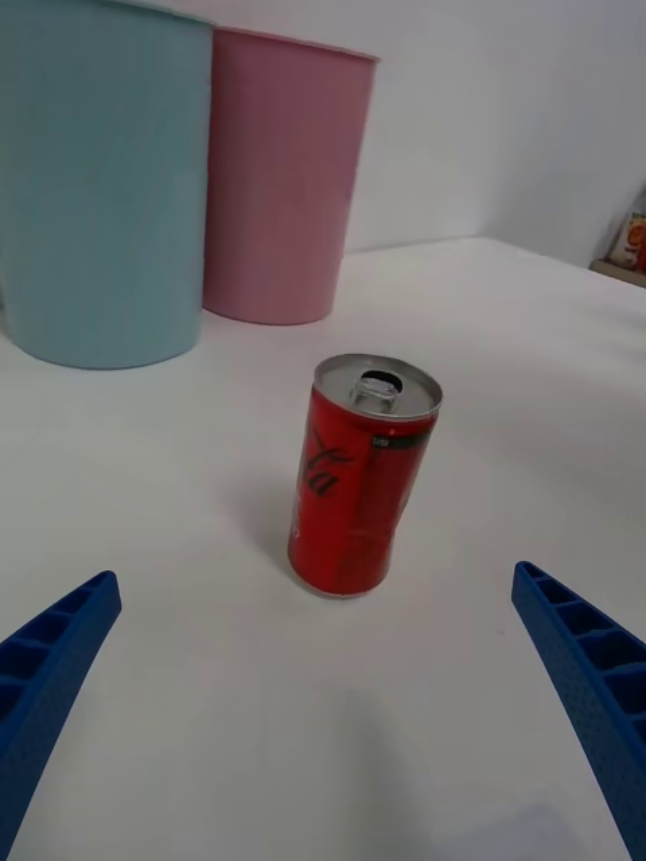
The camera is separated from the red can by 20.5cm.
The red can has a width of 4.8cm.
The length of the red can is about 11.1cm.
